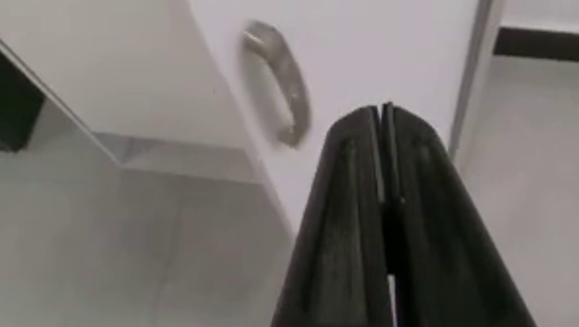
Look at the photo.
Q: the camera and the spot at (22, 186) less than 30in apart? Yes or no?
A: no
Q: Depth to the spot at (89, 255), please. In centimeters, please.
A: approximately 116.9cm
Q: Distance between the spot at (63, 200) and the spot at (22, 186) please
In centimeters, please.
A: approximately 9.5cm
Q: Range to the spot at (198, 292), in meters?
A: approximately 1.095m
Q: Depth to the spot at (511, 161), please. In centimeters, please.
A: approximately 106.0cm
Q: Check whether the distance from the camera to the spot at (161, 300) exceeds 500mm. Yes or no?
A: yes
